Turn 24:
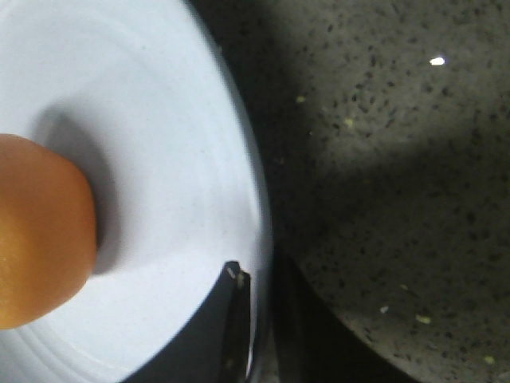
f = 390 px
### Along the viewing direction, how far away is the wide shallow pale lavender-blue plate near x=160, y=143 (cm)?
14.5 cm

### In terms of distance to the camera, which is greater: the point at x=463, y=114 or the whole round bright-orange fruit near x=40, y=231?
the whole round bright-orange fruit near x=40, y=231

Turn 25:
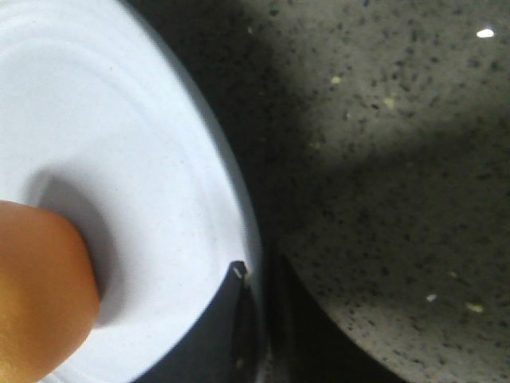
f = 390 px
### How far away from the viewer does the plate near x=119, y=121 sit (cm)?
14.3 cm

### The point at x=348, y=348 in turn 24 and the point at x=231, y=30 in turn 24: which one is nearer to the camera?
the point at x=348, y=348 in turn 24

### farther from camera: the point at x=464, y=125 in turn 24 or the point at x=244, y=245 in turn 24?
the point at x=244, y=245 in turn 24

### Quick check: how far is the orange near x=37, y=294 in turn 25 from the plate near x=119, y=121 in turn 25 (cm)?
6.7 cm

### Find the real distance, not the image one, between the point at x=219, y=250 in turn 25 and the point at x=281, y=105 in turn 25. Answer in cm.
5.2 cm

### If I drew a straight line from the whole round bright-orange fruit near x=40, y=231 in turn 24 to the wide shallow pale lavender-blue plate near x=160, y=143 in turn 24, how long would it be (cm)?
4.9 cm

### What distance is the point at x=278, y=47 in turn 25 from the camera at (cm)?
12.7 cm

